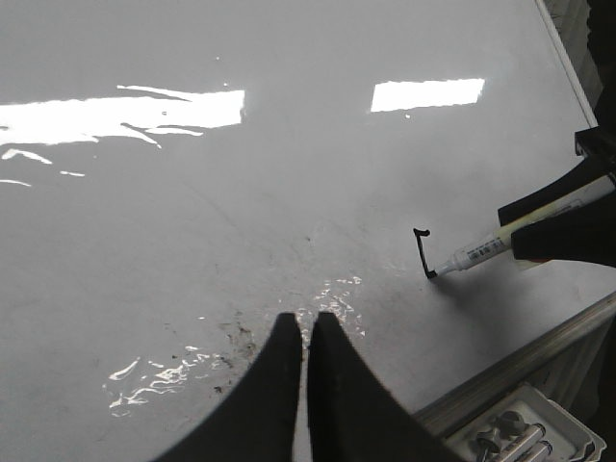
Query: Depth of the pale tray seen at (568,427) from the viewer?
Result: 519 millimetres.
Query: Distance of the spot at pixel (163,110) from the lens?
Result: 272 millimetres.
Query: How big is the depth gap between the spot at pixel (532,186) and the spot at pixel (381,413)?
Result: 394 millimetres.
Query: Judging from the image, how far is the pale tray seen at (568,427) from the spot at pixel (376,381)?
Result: 552 millimetres.
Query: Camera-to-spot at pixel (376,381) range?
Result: 83 millimetres.
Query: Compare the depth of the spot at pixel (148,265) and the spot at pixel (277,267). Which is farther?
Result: The spot at pixel (277,267).
